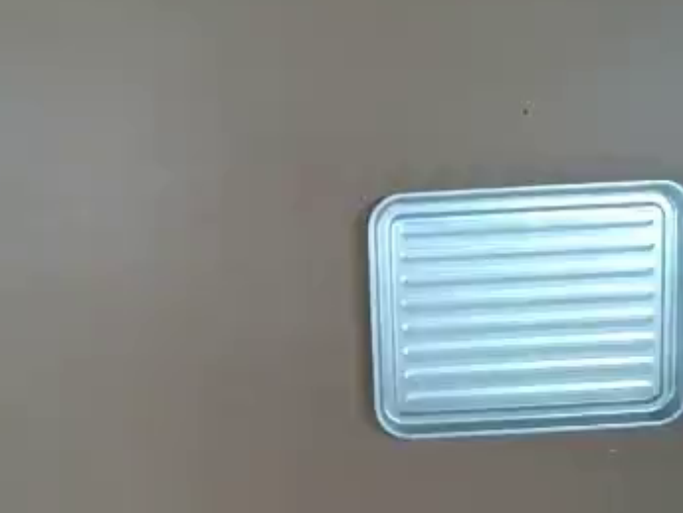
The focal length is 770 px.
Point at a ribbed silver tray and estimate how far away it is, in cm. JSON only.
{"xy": [533, 307], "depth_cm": 62.3}
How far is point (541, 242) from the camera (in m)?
0.61
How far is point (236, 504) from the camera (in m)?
0.65
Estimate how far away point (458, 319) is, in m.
0.62
